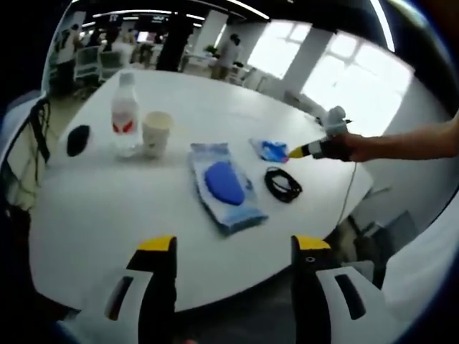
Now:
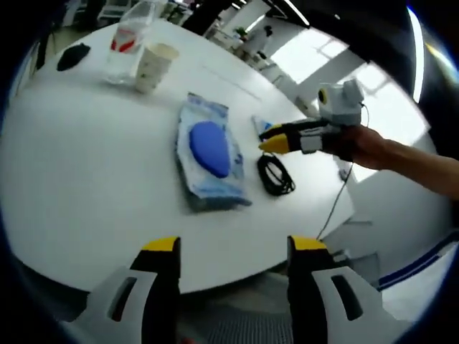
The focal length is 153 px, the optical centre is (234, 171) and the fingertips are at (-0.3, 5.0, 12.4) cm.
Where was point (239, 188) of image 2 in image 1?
[255, 207]
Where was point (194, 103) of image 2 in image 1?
[200, 152]
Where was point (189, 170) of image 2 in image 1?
[215, 209]
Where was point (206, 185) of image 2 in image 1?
[230, 215]
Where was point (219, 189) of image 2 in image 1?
[240, 214]
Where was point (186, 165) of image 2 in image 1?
[212, 206]
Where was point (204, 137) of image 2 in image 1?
[217, 178]
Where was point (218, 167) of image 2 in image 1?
[235, 198]
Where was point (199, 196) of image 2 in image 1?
[227, 225]
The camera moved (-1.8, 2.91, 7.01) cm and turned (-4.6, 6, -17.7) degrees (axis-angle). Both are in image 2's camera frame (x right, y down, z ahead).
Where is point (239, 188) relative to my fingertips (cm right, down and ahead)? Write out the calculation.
In image 1: (255, 207)
Lens distortion: small
Without the rotation = (255, 207) rotated by (4.6, -6, 17.7) degrees = (229, 196)
Parallax in x = 229 - 239 = -10 px
Pixels from centre = 229 - 234 = -5 px
Depth = (focal length * move right - pixels from centre * move ahead) / parallax = (153 * (-1.8) - (-5) * 7.01) / (-10) = (-275.4 - (-35.05)) / (-10) = -240.35 / (-10) = 24.0 cm
Right of the camera = (x - centre x) * depth / focal length = (239 - 234) * 24.0 / 153 = 0.8 cm
Down from the camera = (y - centre y) * depth / focal length = (188 - 171) * 24.0 / 153 = 2.7 cm
From the fingertips = (right, down, depth) - fingertips = (0.8, 2.7, 24.0) - (-0.3, 5.0, 12.4) = (1.1, -2.3, 11.6) cm
Between the fingers? no
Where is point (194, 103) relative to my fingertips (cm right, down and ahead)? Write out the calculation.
In image 1: (200, 152)
Lens distortion: too large to triangulate
Estimated depth: about 26.0 cm
Right of the camera: about -7.4 cm
Down from the camera: about -12.9 cm
From the fingertips = (right, down, depth) - fingertips = (-7.4, -12.9, 26.0) - (-0.3, 5.0, 12.4) = (-7.1, -17.9, 13.6) cm
Between the fingers? no
